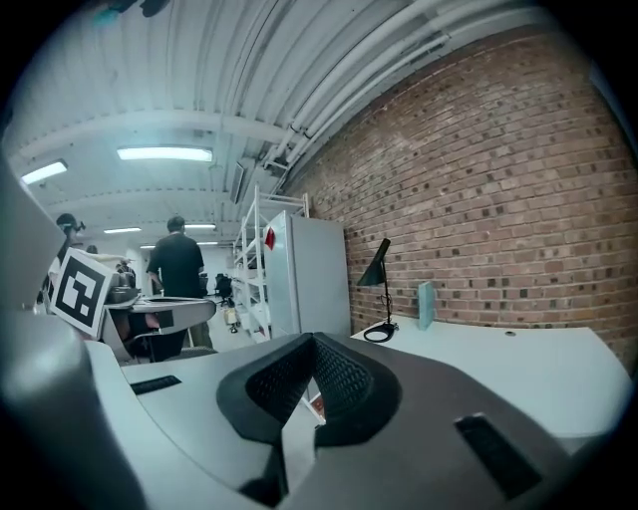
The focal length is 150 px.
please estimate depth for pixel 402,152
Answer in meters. 0.823 m
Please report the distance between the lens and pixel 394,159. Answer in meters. 0.880 m
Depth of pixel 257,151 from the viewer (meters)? 1.832 m
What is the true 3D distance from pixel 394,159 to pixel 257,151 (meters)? 1.900 m
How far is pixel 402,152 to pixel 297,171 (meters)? 1.544 m
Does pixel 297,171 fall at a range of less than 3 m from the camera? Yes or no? yes
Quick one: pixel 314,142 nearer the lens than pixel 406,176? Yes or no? no
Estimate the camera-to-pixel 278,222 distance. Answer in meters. 1.011 m
